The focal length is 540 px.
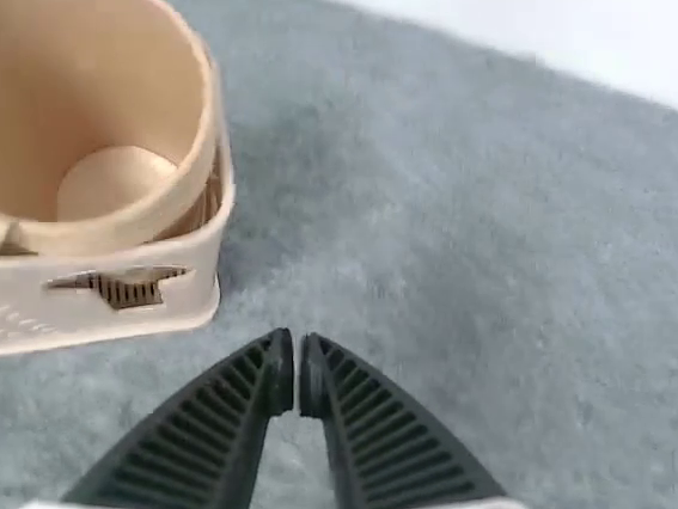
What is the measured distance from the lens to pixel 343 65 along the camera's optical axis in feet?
1.279

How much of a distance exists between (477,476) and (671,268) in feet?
1.229

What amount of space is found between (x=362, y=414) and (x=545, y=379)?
10.78 inches

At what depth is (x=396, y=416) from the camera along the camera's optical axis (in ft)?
0.326

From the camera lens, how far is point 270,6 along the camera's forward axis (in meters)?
0.394

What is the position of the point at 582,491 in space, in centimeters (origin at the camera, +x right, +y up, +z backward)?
(14.6, -14.2, -32.3)

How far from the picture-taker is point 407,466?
0.088 metres

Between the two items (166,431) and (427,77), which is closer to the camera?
(166,431)

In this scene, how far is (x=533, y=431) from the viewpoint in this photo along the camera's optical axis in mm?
329

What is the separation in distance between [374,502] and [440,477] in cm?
1.2

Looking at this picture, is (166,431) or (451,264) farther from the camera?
(451,264)

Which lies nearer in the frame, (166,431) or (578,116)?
(166,431)

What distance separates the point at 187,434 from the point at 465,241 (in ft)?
0.957

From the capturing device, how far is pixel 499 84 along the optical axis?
0.411m

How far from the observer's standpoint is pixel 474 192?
374mm

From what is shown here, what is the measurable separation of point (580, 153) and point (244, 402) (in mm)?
375

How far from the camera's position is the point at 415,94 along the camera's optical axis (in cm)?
39.4

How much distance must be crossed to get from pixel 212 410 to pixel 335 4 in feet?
1.208

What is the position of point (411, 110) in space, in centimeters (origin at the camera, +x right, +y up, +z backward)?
(5.2, 10.3, -38.8)

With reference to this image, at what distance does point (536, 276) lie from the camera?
36.3cm

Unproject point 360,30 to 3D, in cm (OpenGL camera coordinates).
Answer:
(1.6, 16.5, -40.1)
